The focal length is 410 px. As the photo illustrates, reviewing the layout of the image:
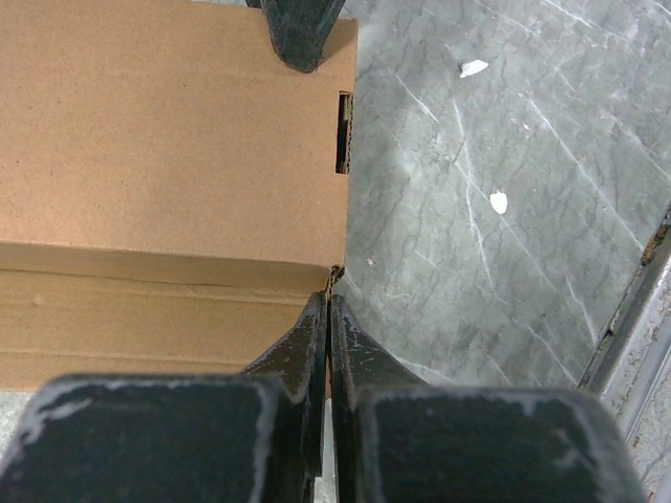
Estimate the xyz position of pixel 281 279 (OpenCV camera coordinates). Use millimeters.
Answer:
(-20, 9, 154)

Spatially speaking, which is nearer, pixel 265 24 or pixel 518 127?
pixel 265 24

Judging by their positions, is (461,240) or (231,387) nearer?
(231,387)

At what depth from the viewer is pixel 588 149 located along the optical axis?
8.01 inches

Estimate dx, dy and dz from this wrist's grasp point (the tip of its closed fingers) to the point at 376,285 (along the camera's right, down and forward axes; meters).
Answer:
(0.017, -0.005, 0.032)

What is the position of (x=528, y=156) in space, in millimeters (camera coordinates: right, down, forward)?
(95, -48, 199)

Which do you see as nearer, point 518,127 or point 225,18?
point 225,18

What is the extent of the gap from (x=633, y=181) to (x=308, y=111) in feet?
0.56

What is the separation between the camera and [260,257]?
12.7 cm

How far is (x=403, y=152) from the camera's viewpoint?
194 millimetres

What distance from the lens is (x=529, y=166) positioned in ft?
0.65

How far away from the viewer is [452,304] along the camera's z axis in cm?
18.3

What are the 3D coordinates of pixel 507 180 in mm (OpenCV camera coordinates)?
(83, -35, 196)

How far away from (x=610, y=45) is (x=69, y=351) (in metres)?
0.30

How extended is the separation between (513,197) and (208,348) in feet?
0.51

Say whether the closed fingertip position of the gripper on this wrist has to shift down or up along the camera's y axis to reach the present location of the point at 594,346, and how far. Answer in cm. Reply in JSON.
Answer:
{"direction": "down", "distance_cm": 2.3}

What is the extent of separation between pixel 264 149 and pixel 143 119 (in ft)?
0.13

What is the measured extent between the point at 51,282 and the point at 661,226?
0.28 meters

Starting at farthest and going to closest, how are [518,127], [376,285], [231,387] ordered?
[518,127]
[376,285]
[231,387]

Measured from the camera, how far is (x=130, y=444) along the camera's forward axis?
0.03m

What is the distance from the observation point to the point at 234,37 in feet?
0.46

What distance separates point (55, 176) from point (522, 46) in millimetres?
220

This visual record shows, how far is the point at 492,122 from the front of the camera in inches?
7.92

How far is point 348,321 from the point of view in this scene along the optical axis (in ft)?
0.38

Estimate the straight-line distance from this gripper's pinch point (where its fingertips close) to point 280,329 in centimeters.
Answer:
3.4

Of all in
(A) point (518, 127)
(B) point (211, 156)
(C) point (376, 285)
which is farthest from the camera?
(A) point (518, 127)

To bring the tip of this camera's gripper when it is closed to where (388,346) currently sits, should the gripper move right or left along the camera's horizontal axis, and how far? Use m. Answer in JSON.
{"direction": "right", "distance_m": 0.022}
